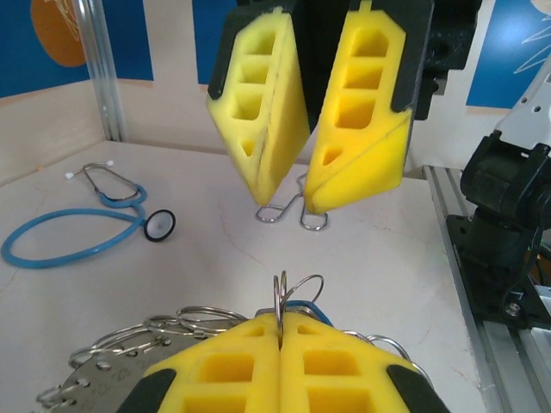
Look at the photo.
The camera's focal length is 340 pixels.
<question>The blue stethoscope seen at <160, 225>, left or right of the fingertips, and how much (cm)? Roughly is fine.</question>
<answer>16 centimeters to the left, approximately.</answer>
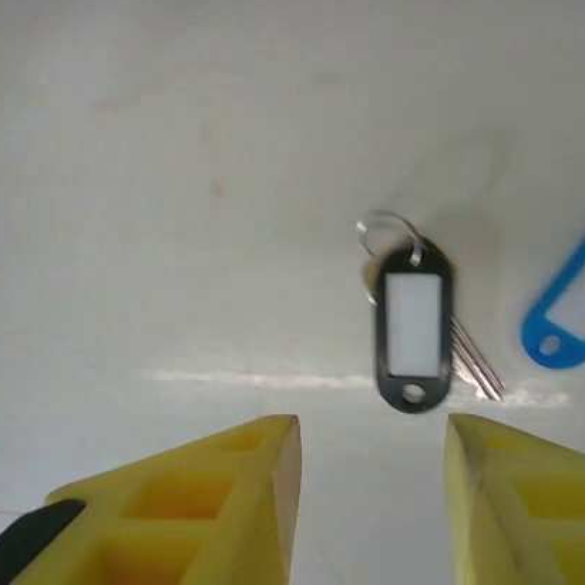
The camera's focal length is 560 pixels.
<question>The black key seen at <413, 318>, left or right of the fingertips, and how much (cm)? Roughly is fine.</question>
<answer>1 centimeter to the right, approximately.</answer>
